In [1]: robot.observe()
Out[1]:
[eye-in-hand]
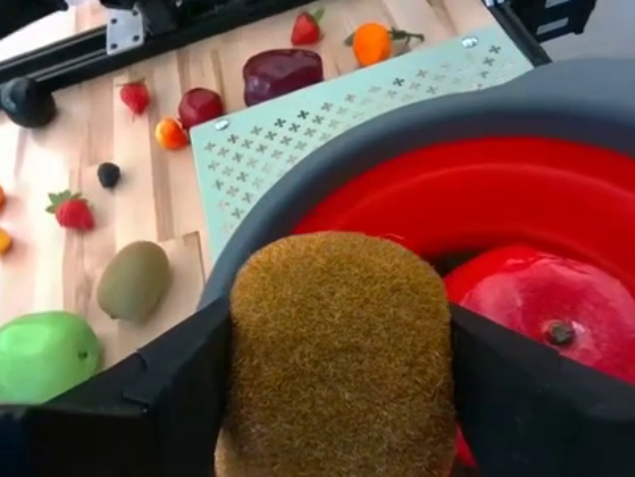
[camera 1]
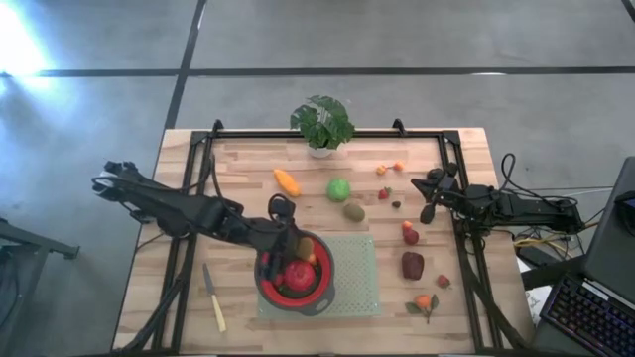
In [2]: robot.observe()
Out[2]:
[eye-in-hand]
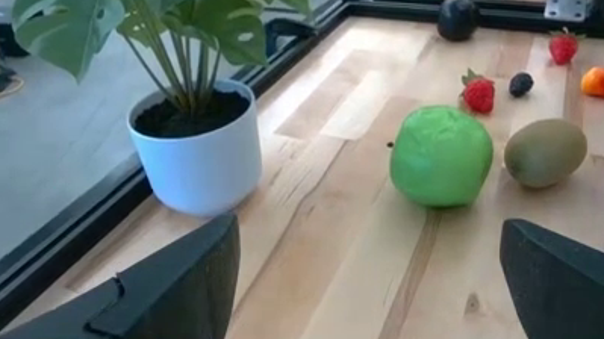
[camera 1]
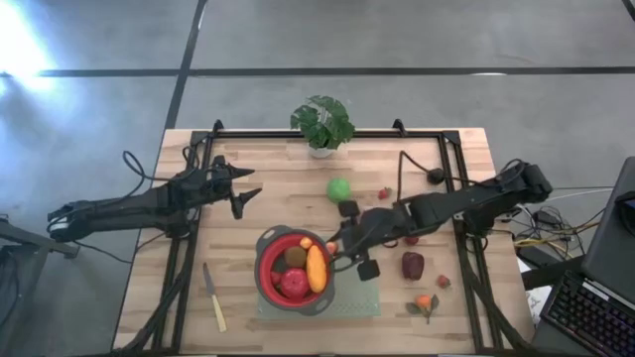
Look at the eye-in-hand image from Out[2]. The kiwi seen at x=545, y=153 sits 36.7 cm from the camera.
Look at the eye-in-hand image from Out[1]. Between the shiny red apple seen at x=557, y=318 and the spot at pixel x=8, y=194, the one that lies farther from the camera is the spot at pixel x=8, y=194.
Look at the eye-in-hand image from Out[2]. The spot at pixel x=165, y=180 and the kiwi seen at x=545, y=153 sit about 28.9 cm from each other.
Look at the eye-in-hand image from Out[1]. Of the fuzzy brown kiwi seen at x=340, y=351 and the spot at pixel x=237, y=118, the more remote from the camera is the spot at pixel x=237, y=118.
